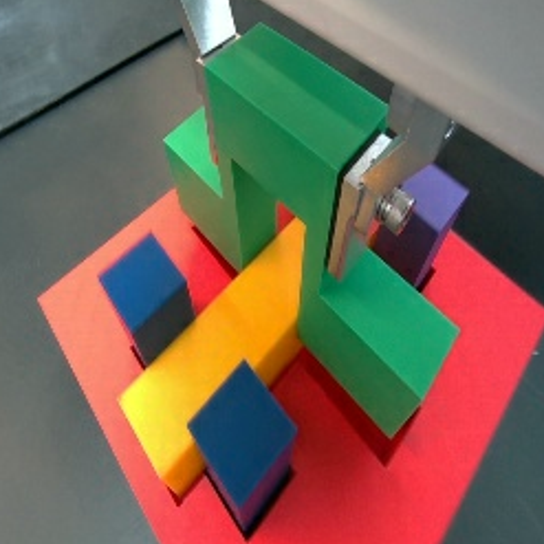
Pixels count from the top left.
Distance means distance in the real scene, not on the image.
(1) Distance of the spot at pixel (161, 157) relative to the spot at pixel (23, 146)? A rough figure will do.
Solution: 15 cm
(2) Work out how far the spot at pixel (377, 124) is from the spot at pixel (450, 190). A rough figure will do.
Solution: 9 cm
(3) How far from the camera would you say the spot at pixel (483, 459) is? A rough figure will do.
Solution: 23 cm
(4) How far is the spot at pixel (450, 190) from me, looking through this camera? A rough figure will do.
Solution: 18 cm
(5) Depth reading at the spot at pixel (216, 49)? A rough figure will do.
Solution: 14 cm
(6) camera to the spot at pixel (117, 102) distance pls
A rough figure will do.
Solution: 38 cm
